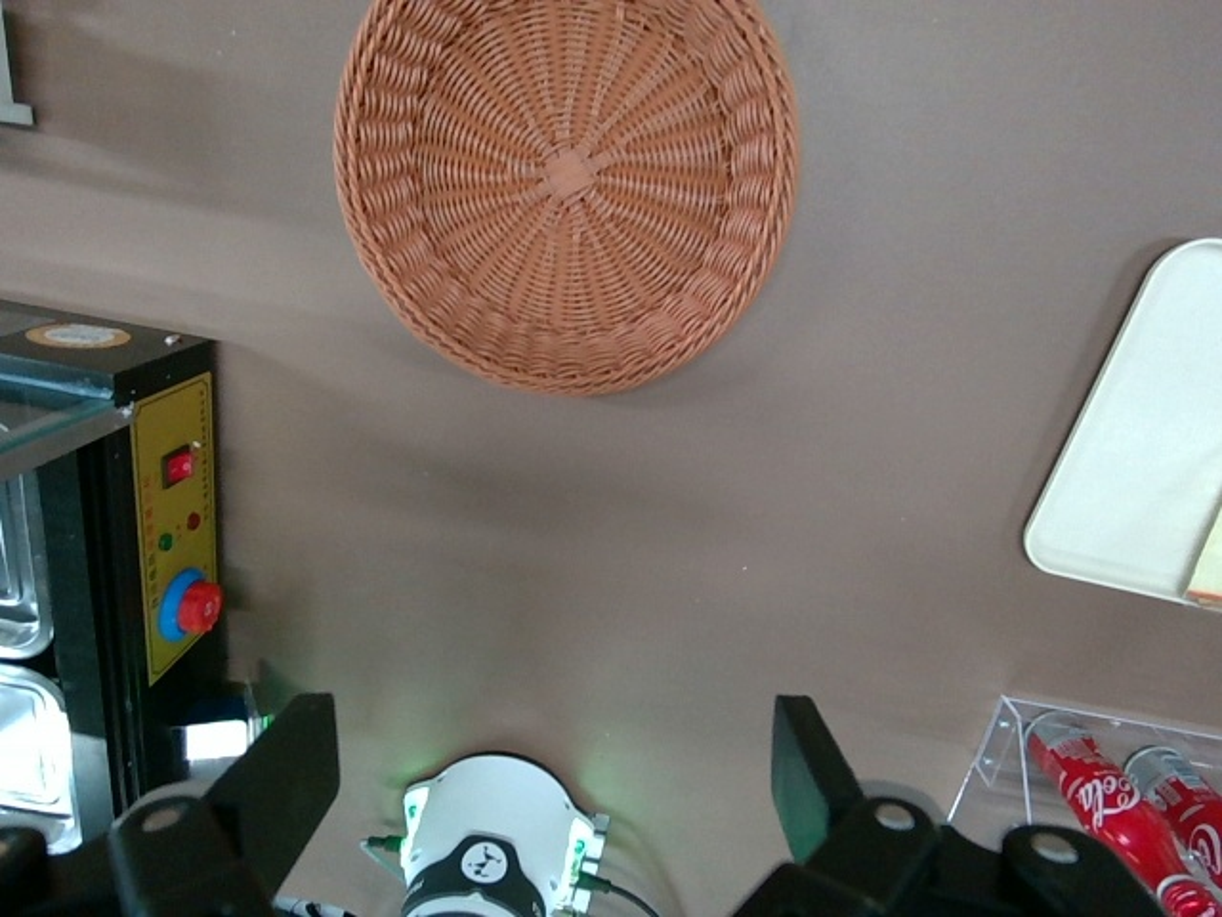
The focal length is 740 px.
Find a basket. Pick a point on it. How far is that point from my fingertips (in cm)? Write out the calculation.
Where the fingertips would meet: pixel (561, 706), depth ~ 16.3 cm
Basket: pixel (566, 170), depth ~ 50.7 cm
Forward = object depth - fingertip depth = 50.7 - 16.3 = 34.4 cm
Right of the fingertips ~ -2.2 cm
Down from the fingertips ~ -25.7 cm
Total distance = sqrt(forward**2 + right**2 + down**2) = sqrt(34.4**2 + (-2.2)**2 + (-25.7)**2) = 43.0 cm
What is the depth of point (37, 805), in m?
0.614
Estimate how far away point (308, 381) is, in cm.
58.4
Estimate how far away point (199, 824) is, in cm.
10.5
